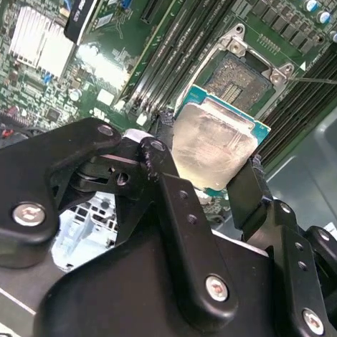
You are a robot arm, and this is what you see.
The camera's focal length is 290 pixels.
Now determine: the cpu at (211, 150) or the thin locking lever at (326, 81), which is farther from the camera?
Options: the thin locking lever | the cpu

the thin locking lever

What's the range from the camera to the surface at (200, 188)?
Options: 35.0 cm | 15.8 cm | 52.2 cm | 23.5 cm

15.8 cm

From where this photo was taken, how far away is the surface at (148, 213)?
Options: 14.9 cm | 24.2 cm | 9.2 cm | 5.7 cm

9.2 cm

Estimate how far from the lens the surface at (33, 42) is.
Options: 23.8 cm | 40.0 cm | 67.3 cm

23.8 cm

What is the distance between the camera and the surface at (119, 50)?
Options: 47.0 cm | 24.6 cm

24.6 cm

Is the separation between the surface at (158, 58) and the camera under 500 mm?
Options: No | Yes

Yes

